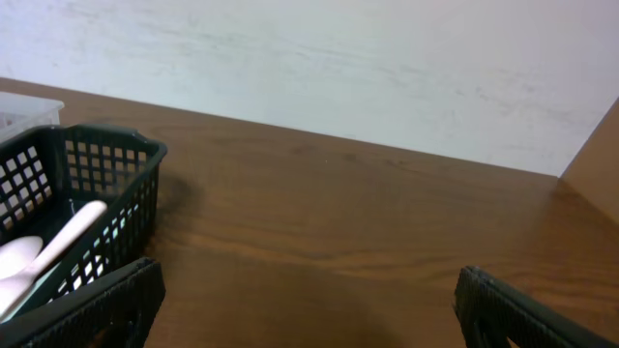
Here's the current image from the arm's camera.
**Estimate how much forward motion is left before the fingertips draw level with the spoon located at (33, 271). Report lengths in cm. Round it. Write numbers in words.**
Twelve centimetres

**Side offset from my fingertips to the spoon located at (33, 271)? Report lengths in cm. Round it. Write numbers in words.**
Twenty-two centimetres to the left

